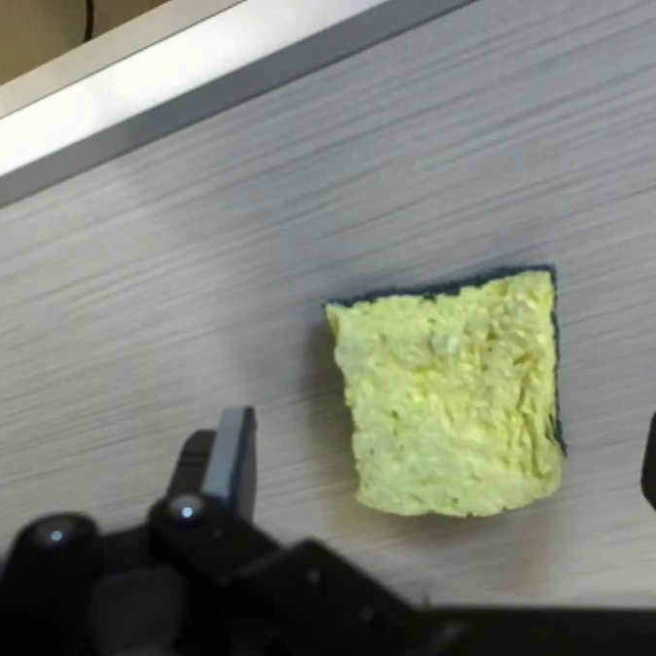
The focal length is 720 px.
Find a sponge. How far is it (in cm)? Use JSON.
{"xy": [444, 351], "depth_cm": 16.4}
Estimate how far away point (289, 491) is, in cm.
22.7
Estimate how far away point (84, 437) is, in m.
0.220
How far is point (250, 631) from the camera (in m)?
0.095
